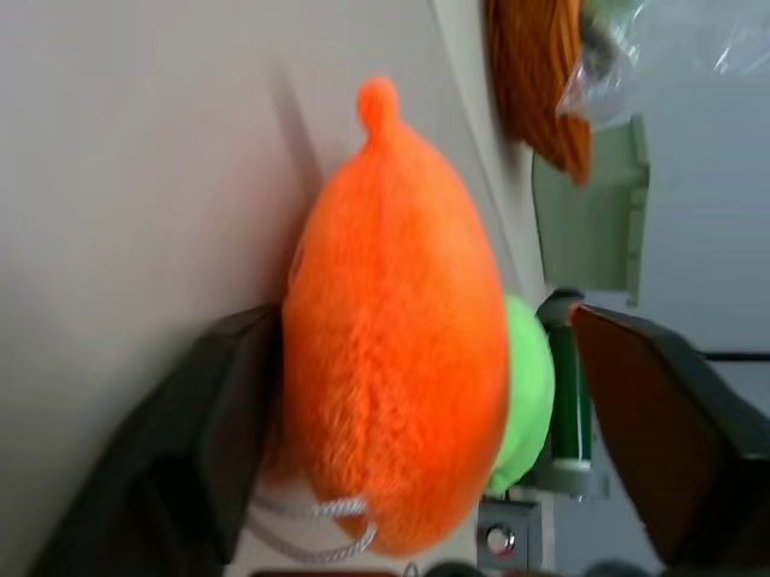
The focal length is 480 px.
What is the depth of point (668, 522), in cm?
7.1
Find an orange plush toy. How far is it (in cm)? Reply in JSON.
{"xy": [397, 341], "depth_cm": 7.8}
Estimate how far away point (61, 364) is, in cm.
6.3
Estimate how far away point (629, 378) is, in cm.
8.2
